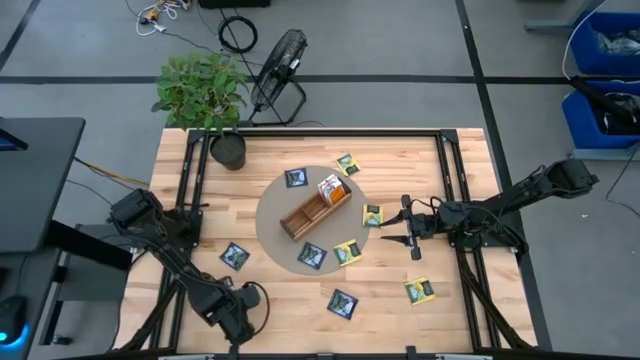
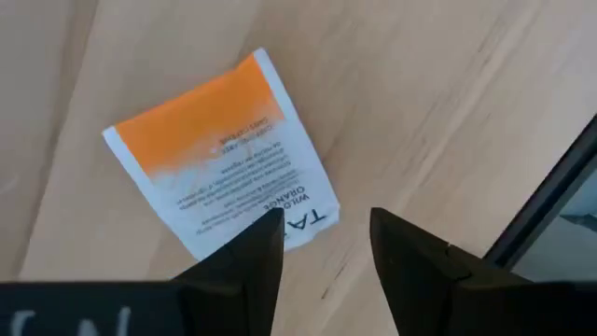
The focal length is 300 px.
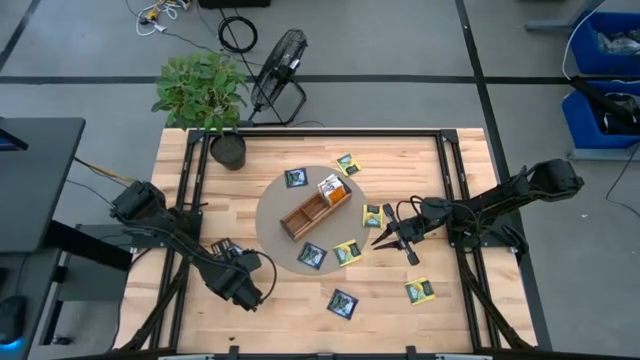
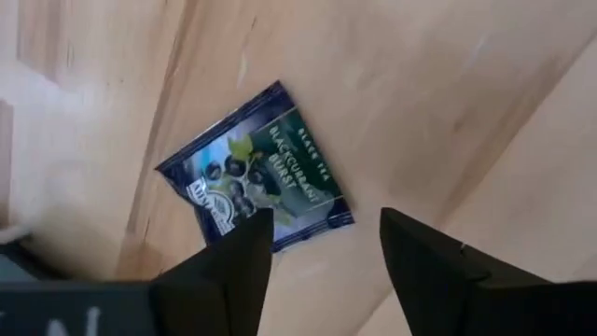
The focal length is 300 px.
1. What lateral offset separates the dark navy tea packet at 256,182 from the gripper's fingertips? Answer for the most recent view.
3.0 centimetres left.
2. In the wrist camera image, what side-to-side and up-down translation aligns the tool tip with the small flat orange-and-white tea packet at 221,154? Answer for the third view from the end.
4.1 centimetres left; 2.1 centimetres up.
